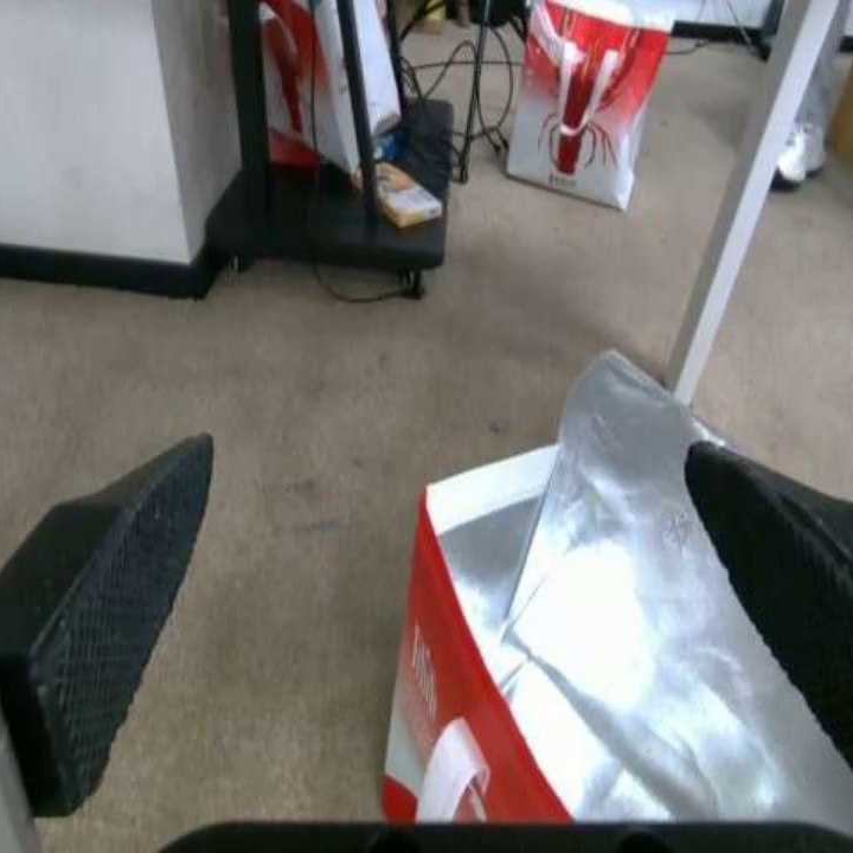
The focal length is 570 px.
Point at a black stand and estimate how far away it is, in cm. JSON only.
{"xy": [279, 211], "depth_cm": 105.1}
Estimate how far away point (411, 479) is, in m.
0.758
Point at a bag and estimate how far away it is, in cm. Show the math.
Pixel: (595, 51)
Edge pixels: (523, 81), (644, 111)
Size in pixels = √((644 - 523)² + (111 - 81)²) = 125 px
True size ≈ 26.6 cm
Distance = focal length × true size / size in pixels = 570 × 26.6 / 125 = 121.3 cm
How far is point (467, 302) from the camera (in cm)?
103.5
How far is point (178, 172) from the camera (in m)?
0.899
